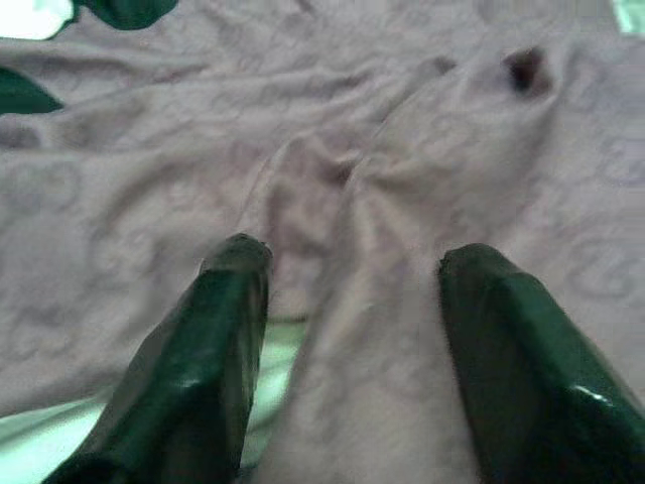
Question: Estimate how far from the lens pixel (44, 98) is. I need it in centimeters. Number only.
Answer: 17.8

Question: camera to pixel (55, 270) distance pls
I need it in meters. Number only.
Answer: 0.104

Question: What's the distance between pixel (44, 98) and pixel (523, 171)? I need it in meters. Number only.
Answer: 0.191

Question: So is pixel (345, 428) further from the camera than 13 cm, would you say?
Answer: no

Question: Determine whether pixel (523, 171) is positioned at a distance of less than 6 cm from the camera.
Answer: no

